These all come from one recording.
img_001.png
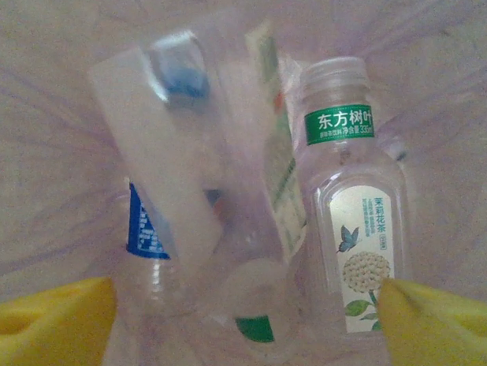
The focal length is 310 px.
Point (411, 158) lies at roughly 0.22 meters from the camera.
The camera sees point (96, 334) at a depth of 0.08 meters.
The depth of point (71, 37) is 0.24 meters.
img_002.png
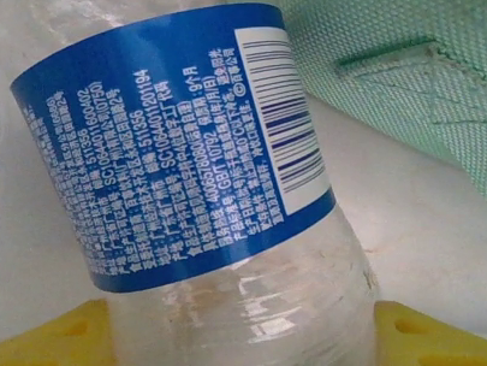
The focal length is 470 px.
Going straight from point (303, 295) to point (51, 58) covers 0.06 meters.
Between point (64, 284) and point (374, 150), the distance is 0.10 meters.
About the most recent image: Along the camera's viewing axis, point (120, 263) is 0.08 meters out.
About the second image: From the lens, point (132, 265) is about 0.08 meters away.
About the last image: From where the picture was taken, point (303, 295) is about 0.08 meters away.
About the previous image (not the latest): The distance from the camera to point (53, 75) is 0.25 meters.
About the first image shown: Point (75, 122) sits 0.24 meters from the camera.
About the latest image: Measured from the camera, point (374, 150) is 0.15 meters away.
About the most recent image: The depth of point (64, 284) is 0.12 meters.
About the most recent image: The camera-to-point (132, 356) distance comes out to 0.08 meters.
